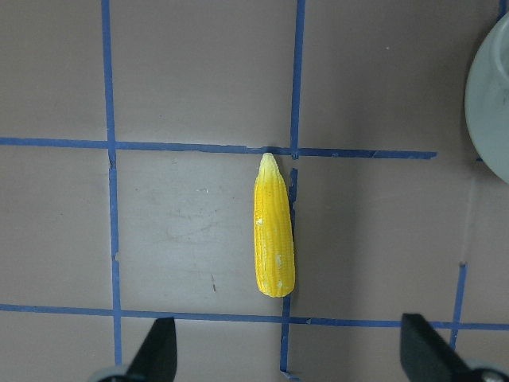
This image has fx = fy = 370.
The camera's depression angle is 79 degrees.
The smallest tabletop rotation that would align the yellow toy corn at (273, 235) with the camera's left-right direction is 87 degrees.
